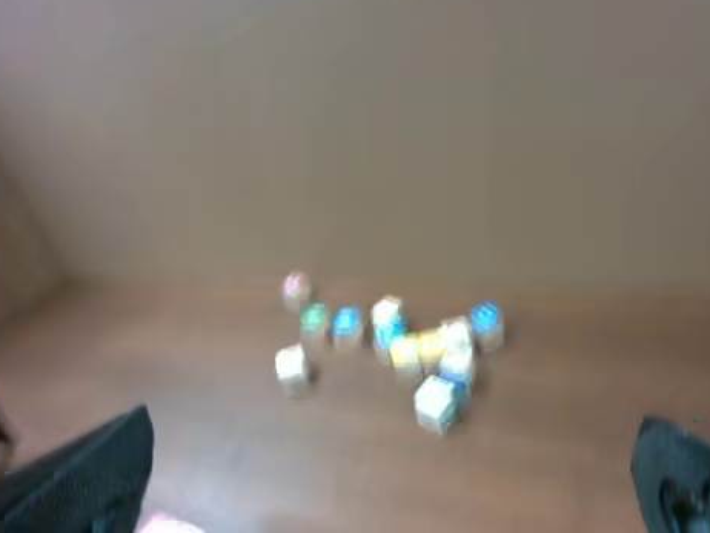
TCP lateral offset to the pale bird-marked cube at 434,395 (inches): 1.5 right
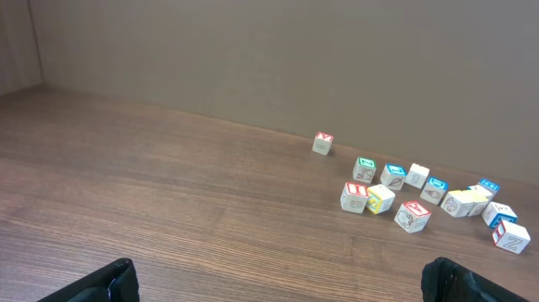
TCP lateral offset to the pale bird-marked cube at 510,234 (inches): 12.2 right
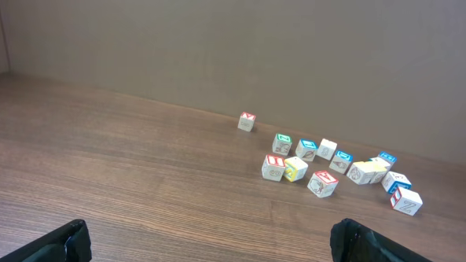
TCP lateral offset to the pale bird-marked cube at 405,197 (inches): 12.1 right
